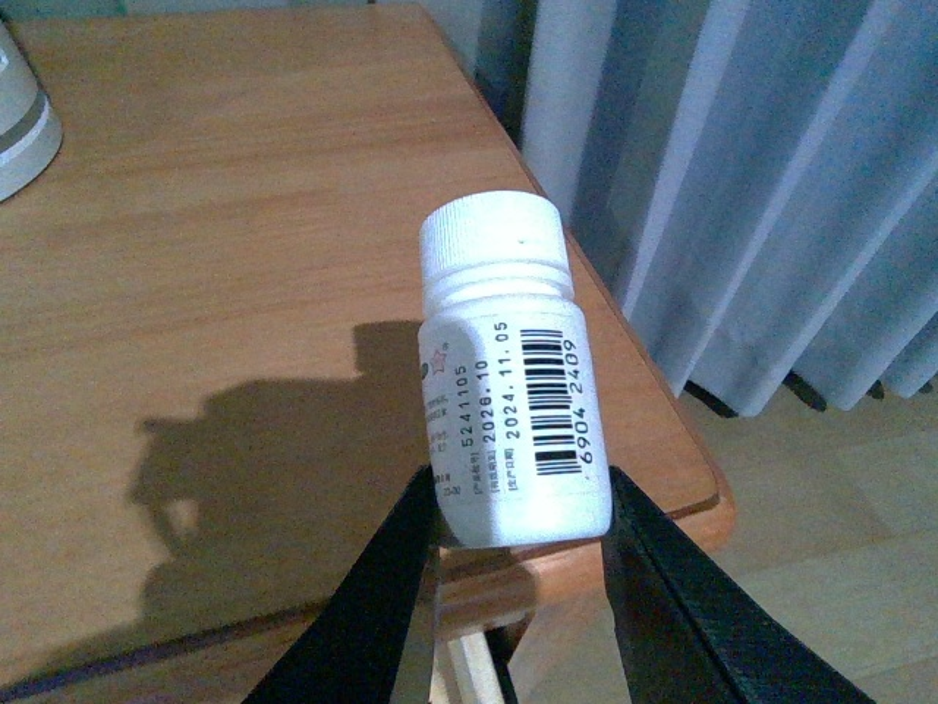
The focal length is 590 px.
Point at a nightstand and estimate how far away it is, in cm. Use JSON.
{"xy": [222, 294], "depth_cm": 21.2}
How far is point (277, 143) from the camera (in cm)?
28.4
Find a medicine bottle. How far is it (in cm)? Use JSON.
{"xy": [506, 398], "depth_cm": 8.6}
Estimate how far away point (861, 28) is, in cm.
38.8
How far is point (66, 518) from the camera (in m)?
0.154
